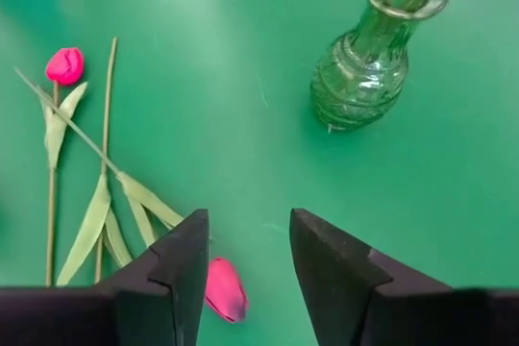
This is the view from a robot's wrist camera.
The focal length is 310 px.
**Which way would a fan aimed from the green vase at the green leaf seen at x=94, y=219 push the air, left or right as seen by the camera?**
left

**Moving the green vase the greatest distance sideways to touch a side border, which border, right or left, would it touch?**
left

**Hit the green leaf sideways toward the farthest side edge of the frame. Which way is that, right or left?**
right

